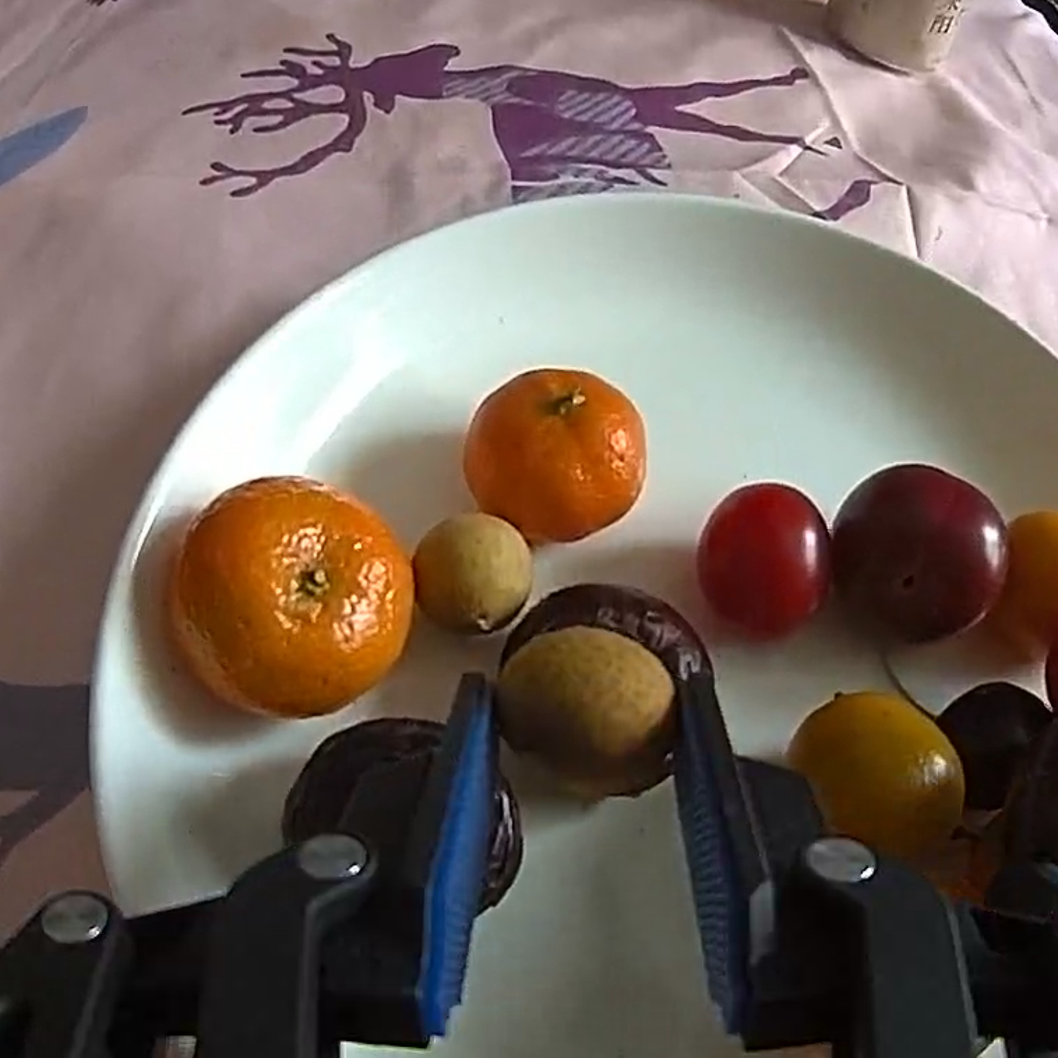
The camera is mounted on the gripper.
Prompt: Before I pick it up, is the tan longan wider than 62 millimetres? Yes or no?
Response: no

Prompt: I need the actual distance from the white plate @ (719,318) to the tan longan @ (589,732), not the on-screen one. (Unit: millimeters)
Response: 135

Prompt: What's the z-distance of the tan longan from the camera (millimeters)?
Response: 115

